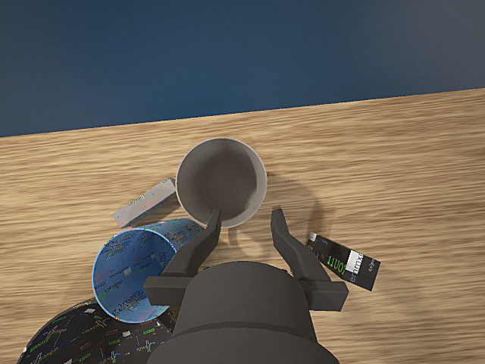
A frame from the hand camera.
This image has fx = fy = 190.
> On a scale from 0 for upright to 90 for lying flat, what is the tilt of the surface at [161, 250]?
~90°
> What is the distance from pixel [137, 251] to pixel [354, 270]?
~250mm
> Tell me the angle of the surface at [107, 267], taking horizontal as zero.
~90°
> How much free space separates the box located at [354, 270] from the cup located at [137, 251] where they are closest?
~148mm
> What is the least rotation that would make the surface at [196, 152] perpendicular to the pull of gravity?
~89°
